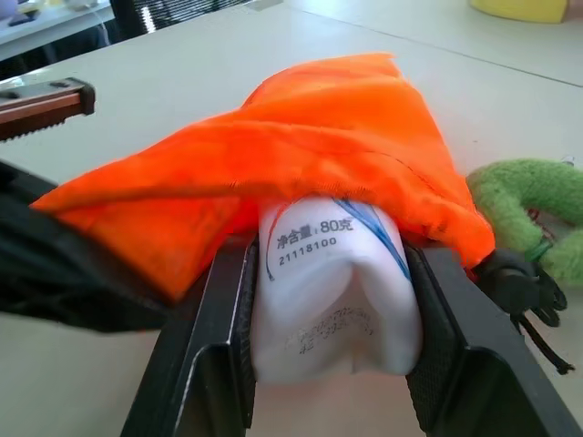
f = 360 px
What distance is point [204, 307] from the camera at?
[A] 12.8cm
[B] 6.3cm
B
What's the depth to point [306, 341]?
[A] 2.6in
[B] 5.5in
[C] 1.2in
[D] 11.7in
A
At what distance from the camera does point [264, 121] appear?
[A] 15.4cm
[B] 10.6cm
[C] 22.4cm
B
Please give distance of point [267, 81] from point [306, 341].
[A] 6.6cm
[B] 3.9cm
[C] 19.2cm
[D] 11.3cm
D
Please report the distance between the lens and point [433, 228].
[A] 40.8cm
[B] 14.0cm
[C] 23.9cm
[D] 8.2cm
D
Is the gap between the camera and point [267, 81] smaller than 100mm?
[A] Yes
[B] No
B
